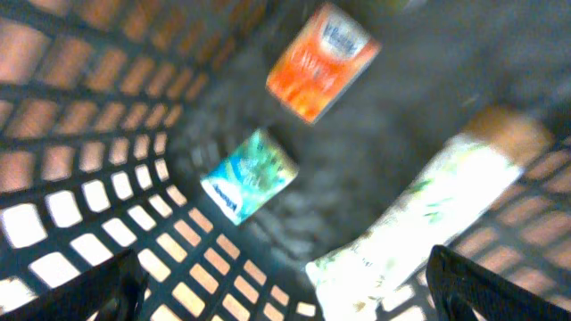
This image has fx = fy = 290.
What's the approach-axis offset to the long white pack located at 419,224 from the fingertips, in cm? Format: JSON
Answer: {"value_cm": 9.7}
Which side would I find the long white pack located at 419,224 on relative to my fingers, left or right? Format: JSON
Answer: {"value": "right"}
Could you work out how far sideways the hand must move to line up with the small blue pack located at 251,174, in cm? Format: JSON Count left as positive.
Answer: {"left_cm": 2.9}
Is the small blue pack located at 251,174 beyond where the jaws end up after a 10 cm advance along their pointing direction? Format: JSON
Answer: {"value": true}
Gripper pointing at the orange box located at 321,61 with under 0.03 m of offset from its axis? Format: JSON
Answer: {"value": false}
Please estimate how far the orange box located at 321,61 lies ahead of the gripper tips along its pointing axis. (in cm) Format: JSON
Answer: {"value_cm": 16.0}
